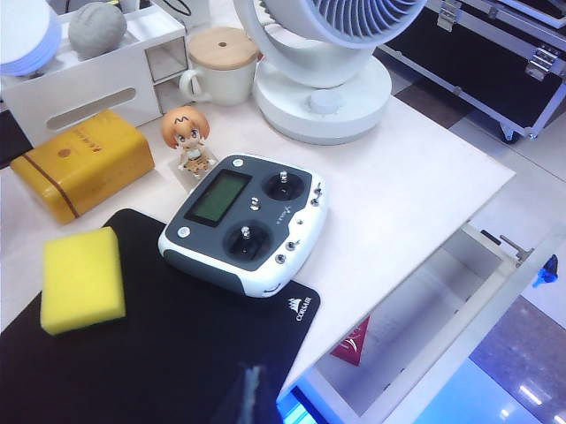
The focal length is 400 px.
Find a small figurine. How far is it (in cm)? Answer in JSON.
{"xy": [186, 128], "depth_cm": 46.9}
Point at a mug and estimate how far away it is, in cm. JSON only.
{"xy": [223, 87], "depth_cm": 59.8}
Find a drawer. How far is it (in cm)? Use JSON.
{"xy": [429, 324], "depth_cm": 60.2}
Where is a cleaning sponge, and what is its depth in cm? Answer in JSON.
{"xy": [83, 291], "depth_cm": 39.7}
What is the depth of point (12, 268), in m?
0.446
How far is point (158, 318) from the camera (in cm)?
41.6
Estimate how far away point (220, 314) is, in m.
0.421
